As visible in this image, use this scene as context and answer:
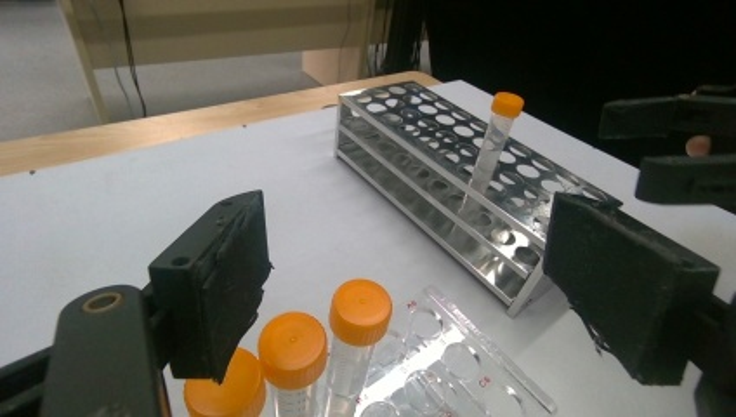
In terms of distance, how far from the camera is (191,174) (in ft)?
1.18

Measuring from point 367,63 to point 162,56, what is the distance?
2.987 feet

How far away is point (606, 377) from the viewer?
0.25 m

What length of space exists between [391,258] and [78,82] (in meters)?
2.34

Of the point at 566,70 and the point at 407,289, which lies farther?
the point at 566,70

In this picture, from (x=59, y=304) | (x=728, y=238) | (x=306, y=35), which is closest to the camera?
(x=59, y=304)

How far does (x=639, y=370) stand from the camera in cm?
7.0

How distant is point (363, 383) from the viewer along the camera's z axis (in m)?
0.15

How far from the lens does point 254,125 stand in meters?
0.45

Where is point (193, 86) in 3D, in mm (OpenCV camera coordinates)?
(-932, -656, 2006)

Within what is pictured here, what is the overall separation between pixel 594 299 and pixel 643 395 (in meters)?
0.23

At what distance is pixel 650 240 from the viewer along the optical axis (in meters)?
0.07

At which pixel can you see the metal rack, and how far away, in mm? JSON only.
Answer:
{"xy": [434, 148], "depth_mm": 314}

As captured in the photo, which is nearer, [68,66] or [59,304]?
[59,304]

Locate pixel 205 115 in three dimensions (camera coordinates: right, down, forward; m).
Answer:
(-0.209, -0.120, 0.485)

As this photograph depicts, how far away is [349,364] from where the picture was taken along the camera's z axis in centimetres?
13.5

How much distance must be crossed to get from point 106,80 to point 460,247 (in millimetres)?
1611

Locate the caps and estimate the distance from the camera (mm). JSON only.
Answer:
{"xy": [361, 311], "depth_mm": 123}

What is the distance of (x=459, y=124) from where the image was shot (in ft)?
1.15
